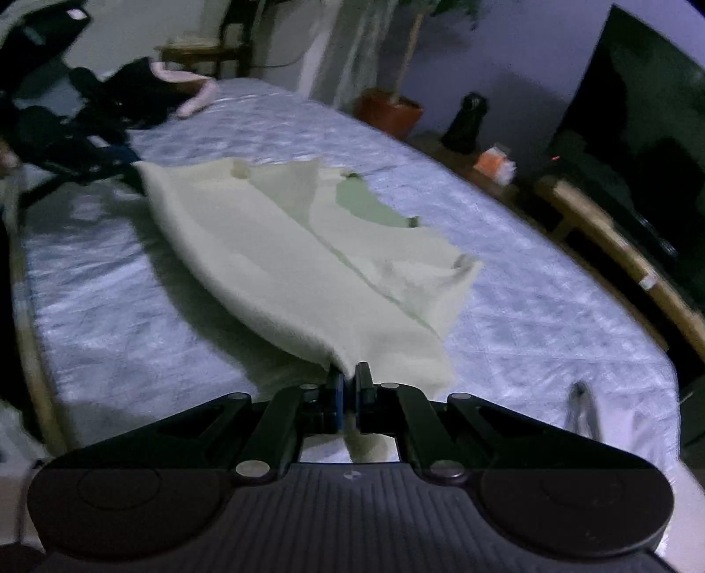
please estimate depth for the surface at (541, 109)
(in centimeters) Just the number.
102.1
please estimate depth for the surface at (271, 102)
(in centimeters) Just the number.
63.3
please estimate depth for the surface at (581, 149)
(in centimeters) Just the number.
79.4
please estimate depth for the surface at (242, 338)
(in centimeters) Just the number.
23.6
